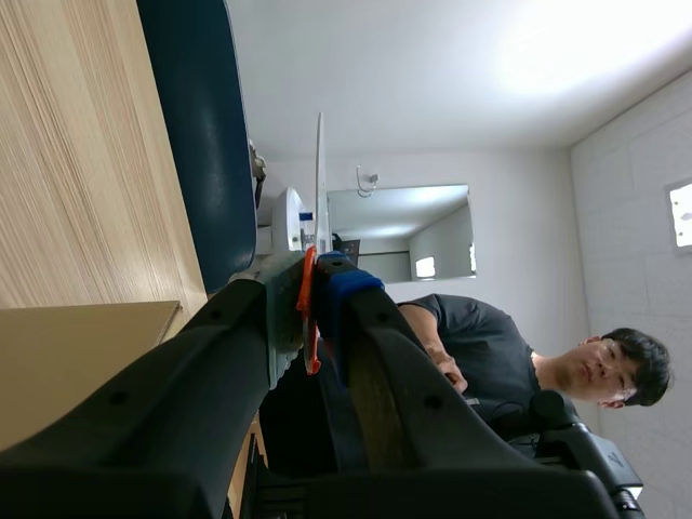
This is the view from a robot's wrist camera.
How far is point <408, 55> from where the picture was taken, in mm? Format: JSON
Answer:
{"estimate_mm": 1677}
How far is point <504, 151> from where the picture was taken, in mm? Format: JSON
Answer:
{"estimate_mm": 2756}
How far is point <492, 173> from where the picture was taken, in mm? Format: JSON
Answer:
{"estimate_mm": 2748}
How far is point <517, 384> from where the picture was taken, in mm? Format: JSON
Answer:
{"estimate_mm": 1067}
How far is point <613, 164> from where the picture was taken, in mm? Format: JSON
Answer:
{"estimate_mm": 2313}
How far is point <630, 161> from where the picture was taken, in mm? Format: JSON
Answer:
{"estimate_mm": 2178}
